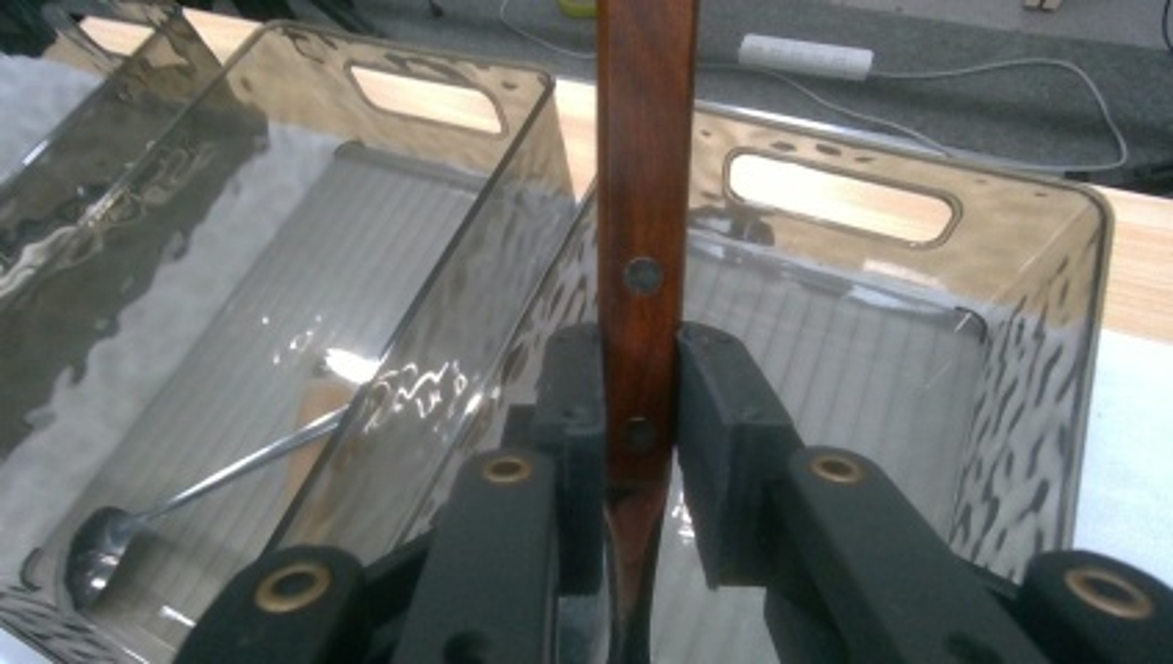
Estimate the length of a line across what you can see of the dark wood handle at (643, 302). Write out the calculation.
Real span ≈ 1.2 cm
Edge pixels: (598, 302), (681, 302)
Span in the image = 681 - 598 = 83 px
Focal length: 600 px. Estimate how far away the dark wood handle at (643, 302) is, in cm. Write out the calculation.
Distance from the camera = focal length · real span / span in the image = 600 · 1.2 / 83 = 8.7 cm
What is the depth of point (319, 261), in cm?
30.7
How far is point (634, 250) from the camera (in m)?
0.085
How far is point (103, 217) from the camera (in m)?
0.241
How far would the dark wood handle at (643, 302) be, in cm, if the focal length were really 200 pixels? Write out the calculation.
Distance from the camera = focal length · real span / span in the image = 200 · 1.2 / 83 = 2.9 cm
